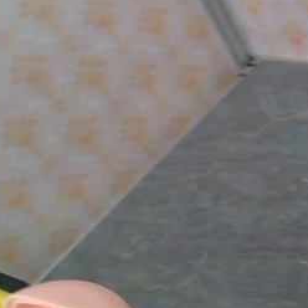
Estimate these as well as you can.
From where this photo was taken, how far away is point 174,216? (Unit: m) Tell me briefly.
Roughly 0.684 metres.

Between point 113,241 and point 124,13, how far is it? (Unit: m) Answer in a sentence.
They're about 0.374 metres apart.

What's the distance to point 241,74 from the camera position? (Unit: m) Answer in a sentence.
Point 241,74 sits about 0.937 metres away.

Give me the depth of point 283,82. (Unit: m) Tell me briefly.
About 0.782 metres.

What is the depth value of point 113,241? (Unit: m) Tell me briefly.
Around 0.724 metres.

